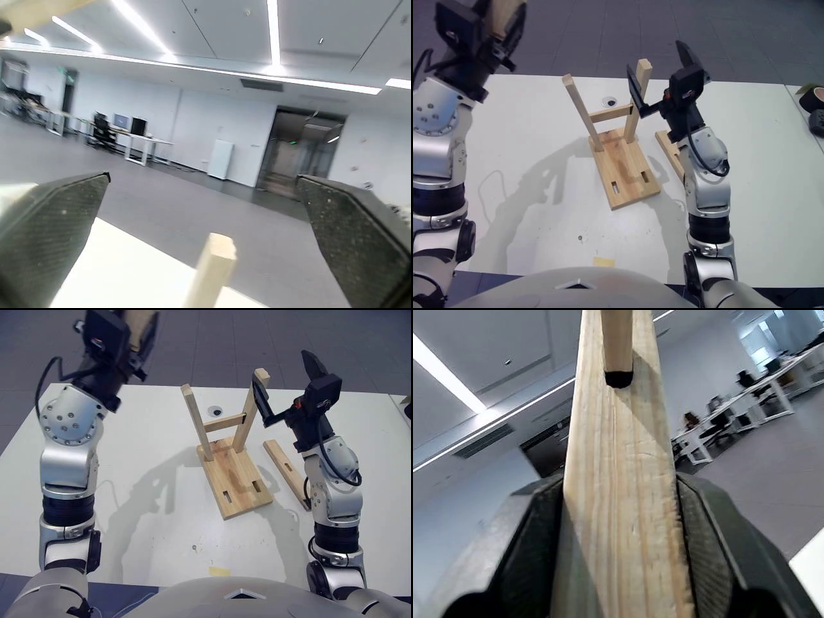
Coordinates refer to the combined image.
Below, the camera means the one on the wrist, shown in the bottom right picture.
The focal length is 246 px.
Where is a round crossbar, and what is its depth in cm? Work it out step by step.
Position in the image: (616, 318)
Opposite edges: (602, 328), (632, 328)
Apparent size = 632 − 602 = 30 px
True size ≈ 1.1 cm
Depth = focal length × true size / apparent size = 246 × 1.1 / 30 = 9.0 cm
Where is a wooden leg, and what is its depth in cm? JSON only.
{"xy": [618, 513], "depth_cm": 8.4}
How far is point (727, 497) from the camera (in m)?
0.070
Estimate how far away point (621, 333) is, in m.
0.096
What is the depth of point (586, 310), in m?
0.133
